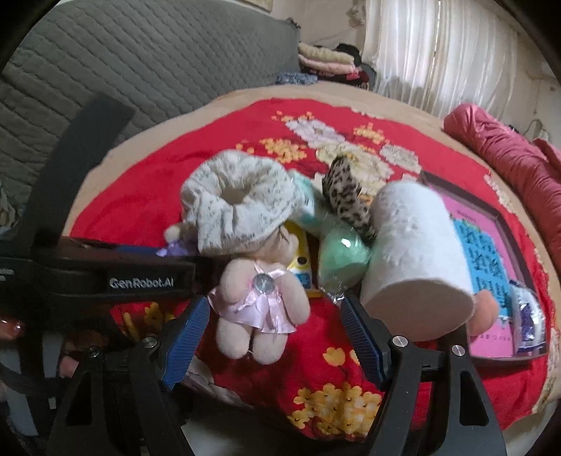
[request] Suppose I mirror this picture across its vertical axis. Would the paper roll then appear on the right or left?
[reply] left
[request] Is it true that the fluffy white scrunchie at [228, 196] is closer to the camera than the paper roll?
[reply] no
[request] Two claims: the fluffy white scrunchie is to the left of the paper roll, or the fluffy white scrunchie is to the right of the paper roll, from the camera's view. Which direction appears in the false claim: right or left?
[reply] right
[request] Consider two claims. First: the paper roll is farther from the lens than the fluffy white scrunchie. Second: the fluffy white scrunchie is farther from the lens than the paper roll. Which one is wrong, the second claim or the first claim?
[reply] the first claim
